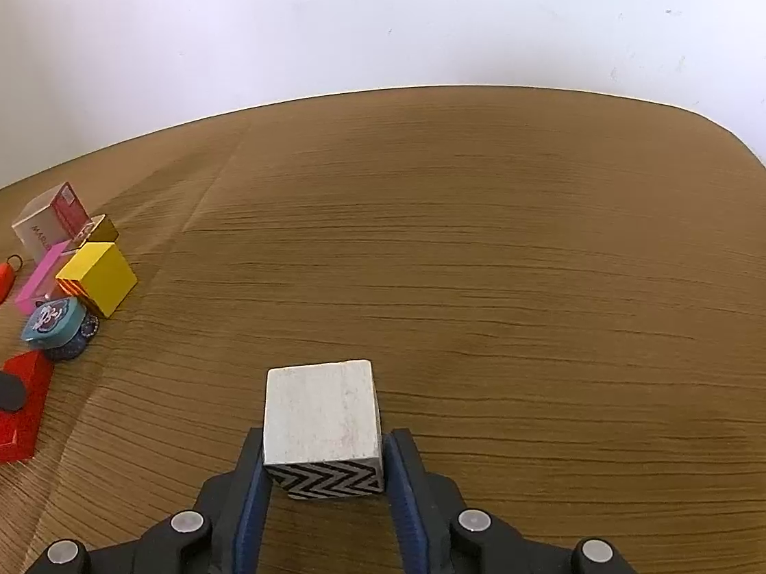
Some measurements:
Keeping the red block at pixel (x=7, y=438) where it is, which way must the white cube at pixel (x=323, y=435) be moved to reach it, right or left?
Left.

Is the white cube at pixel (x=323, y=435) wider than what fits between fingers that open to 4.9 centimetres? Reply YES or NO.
NO.

